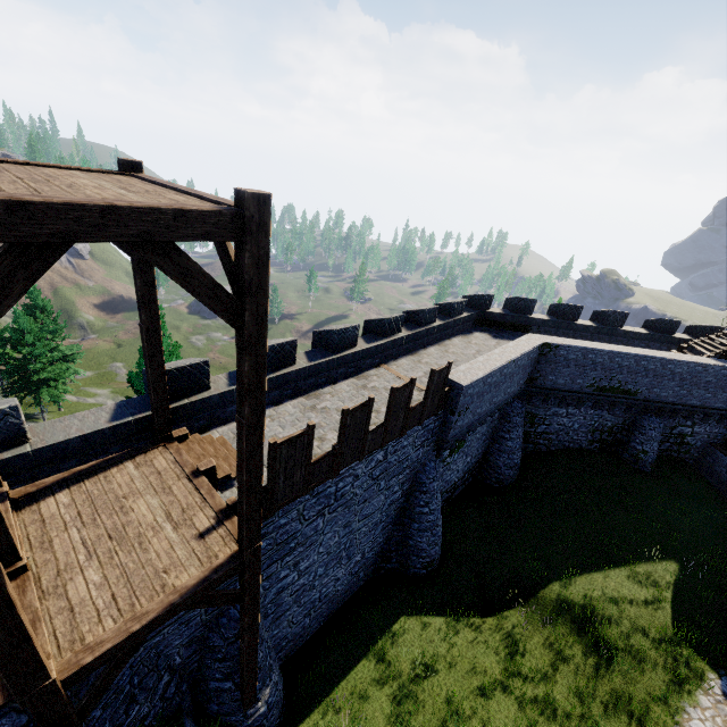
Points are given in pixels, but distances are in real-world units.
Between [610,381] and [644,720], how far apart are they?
14.0 m

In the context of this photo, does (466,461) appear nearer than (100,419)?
No

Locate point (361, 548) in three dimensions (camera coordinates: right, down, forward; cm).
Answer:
(-6, 691, 1360)

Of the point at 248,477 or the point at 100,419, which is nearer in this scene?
the point at 248,477

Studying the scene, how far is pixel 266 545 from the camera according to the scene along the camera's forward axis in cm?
897

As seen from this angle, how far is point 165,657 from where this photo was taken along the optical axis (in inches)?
311

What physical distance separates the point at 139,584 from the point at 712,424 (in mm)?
29257

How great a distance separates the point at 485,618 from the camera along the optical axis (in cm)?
1440

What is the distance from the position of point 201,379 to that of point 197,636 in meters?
6.15

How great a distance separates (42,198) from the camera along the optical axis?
2.78 m

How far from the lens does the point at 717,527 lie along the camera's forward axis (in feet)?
59.1

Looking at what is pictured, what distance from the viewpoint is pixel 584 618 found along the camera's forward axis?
45.0 ft

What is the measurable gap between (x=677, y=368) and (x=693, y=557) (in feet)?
30.1

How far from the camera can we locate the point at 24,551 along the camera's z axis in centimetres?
606

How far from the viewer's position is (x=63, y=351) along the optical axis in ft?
127

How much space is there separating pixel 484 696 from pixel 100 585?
40.0ft

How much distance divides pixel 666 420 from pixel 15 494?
28680 millimetres

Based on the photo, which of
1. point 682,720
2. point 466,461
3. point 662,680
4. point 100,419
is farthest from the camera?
point 466,461

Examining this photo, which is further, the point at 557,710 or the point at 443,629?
the point at 443,629

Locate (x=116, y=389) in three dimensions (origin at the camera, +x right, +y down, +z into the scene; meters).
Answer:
(-36.19, 3.74, 53.25)

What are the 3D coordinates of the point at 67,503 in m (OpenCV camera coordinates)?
(-5.70, 2.70, 7.00)

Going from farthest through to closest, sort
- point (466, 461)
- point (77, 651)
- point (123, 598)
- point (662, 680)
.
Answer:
point (466, 461) > point (662, 680) > point (123, 598) > point (77, 651)

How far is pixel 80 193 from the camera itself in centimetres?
360
